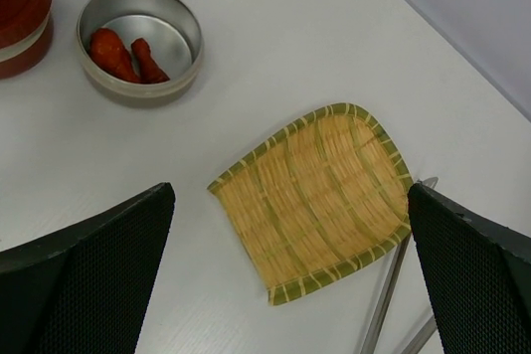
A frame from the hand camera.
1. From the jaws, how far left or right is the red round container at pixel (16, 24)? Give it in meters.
0.223 to the left
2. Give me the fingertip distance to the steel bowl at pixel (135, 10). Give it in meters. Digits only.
0.331
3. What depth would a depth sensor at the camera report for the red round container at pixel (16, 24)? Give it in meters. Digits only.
0.310
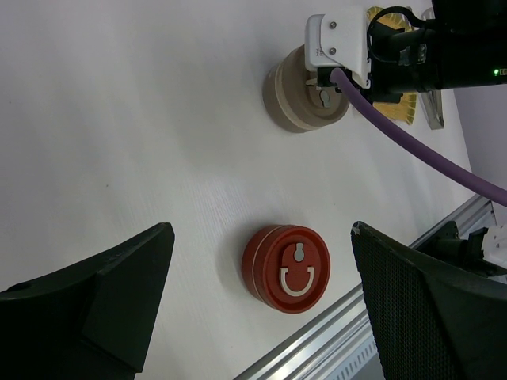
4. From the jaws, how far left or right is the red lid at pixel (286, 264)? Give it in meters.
0.036 to the right
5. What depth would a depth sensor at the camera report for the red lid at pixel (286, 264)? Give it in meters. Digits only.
0.403
